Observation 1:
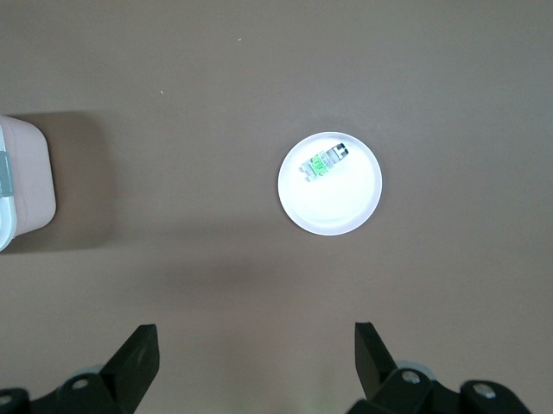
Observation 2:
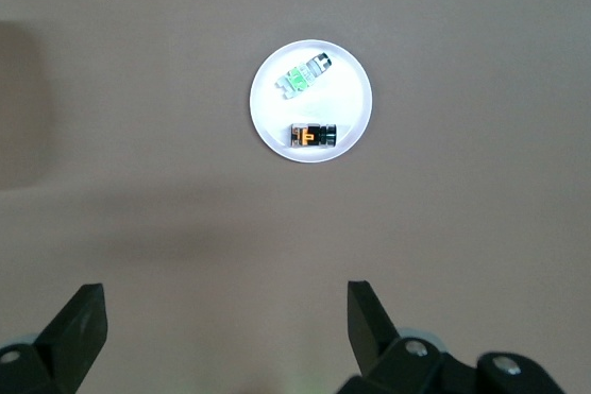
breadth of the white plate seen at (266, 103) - 7.4 inches
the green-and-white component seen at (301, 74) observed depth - 23.8 inches
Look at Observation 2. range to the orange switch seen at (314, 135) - 23.9 inches
